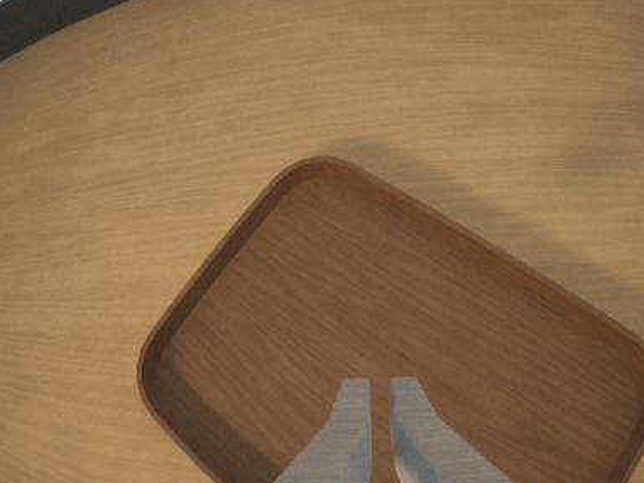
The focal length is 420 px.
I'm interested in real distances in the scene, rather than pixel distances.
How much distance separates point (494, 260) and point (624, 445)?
141 mm

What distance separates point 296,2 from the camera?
1.302 ft

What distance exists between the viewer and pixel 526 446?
7.58 inches

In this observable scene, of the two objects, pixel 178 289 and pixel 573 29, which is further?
pixel 573 29

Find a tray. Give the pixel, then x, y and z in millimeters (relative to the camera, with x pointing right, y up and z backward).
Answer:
(379, 316), at (34, -45, -243)

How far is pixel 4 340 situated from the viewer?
12.34 inches

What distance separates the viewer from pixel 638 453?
15.8cm

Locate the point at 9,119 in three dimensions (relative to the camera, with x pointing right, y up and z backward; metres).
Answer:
(-0.454, 0.172, -0.467)

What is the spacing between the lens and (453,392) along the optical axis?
0.707 ft

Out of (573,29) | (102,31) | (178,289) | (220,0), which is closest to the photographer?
(178,289)

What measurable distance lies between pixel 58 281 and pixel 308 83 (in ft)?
0.914

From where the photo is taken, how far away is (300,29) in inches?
14.72

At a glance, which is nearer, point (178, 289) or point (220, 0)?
point (178, 289)

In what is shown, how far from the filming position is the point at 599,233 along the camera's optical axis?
0.232m

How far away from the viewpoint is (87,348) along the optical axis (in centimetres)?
28.7

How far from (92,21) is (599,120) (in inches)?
26.40

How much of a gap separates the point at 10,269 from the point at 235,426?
11.71 inches

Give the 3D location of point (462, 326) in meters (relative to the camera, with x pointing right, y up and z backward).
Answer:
(0.081, -0.050, -0.229)
